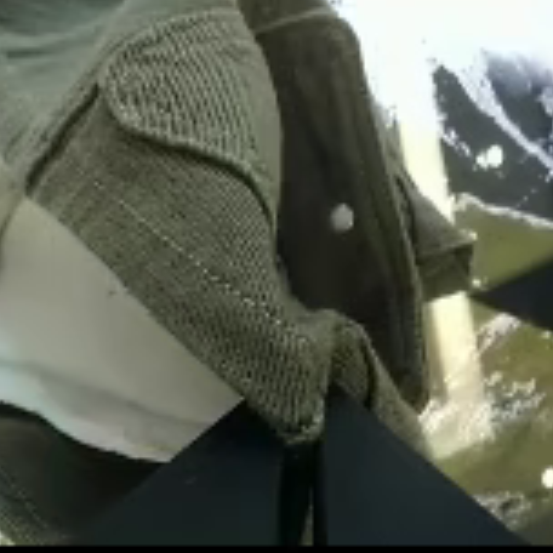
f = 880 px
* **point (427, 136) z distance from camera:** 57.1 cm
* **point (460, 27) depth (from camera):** 59.4 cm
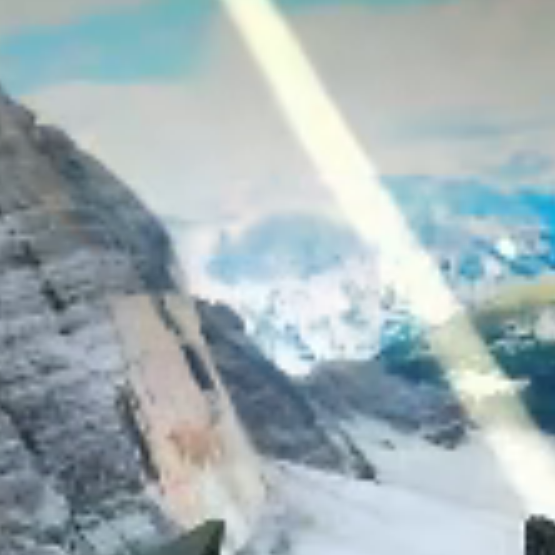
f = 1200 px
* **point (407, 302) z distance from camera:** 77.5 cm
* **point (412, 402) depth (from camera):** 72.5 cm
